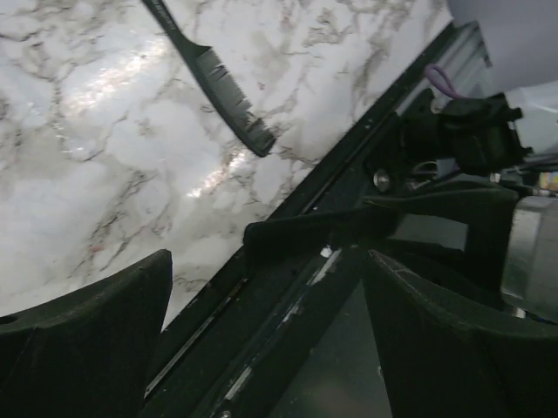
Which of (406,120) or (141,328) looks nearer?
(141,328)

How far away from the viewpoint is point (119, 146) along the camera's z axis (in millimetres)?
276

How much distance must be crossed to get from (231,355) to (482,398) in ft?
1.016

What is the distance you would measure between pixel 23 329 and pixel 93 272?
22.7 centimetres

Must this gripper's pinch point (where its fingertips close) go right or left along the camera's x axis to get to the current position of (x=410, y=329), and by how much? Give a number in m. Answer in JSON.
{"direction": "right", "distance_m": 0.042}

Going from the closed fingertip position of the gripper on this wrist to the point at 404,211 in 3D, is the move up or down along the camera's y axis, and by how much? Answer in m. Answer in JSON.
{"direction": "up", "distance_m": 0.020}

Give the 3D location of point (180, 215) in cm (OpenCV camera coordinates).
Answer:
(-9.1, 0.2, 30.8)

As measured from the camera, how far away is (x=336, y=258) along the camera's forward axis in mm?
420

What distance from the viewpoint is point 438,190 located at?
0.822 ft

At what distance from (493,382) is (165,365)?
303 millimetres

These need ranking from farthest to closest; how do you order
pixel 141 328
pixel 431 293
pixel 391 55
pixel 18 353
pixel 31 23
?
pixel 391 55 → pixel 31 23 → pixel 141 328 → pixel 431 293 → pixel 18 353

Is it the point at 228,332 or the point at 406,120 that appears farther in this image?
the point at 406,120

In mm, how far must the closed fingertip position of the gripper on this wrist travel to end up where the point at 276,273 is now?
229

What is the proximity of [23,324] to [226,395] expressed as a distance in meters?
0.307

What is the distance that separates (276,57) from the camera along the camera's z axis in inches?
14.36

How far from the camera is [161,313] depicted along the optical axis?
0.134 m

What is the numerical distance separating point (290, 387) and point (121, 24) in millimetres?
392

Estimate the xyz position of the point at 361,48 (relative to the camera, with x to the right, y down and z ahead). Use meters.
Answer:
(0.105, -0.216, 0.443)

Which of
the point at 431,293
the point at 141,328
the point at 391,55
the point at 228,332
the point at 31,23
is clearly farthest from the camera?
the point at 391,55

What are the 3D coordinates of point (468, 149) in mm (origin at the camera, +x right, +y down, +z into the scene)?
(219, -75, 396)

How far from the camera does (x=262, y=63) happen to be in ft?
1.163

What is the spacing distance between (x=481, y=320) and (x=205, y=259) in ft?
0.909

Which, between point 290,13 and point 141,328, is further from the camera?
point 290,13

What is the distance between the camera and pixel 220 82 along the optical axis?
326 mm

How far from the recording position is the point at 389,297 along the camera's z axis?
11.1 centimetres

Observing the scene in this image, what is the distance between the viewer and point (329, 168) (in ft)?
1.359

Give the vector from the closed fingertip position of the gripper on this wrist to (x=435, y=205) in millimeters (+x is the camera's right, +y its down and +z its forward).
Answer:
(102, -23, 63)
